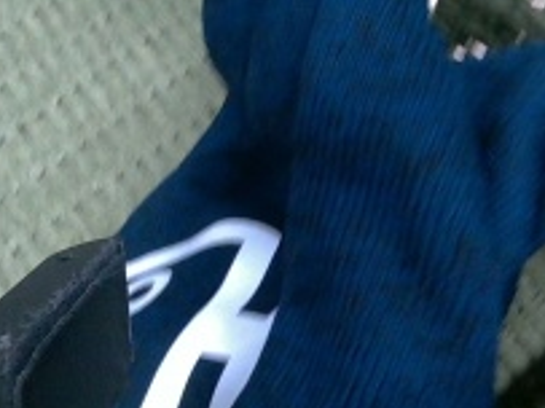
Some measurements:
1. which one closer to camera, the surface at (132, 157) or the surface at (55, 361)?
surface at (55, 361)
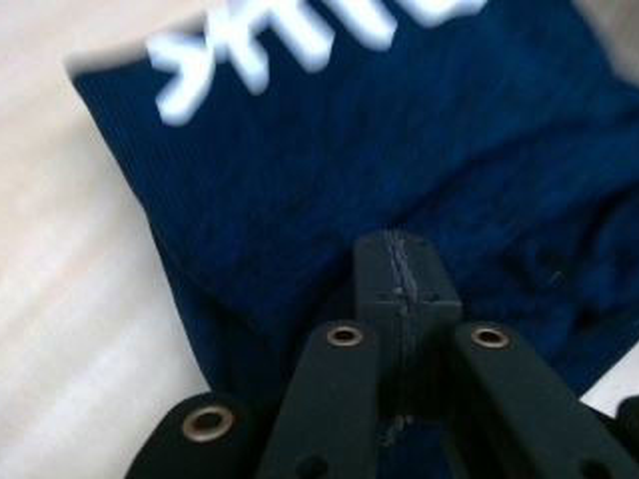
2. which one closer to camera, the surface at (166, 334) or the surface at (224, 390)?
surface at (224, 390)
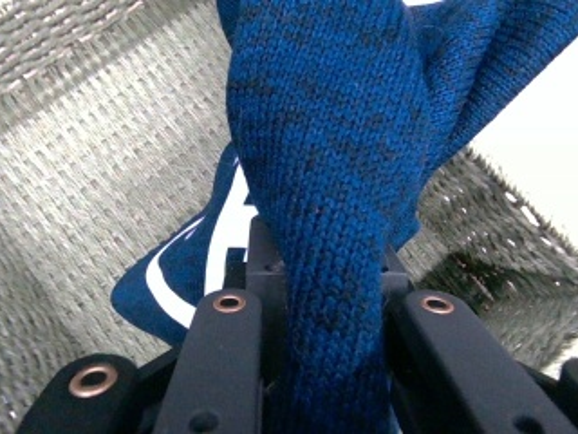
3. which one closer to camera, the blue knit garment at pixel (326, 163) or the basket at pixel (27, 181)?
blue knit garment
